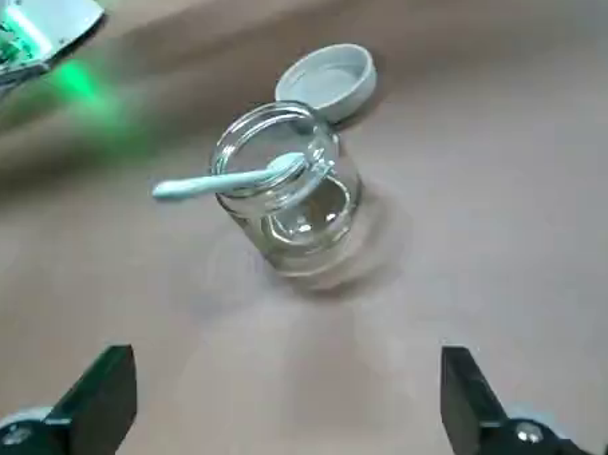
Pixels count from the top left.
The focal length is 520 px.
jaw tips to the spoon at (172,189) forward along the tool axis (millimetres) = 106
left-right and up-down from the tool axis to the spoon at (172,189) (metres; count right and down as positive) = [-0.07, -0.03]
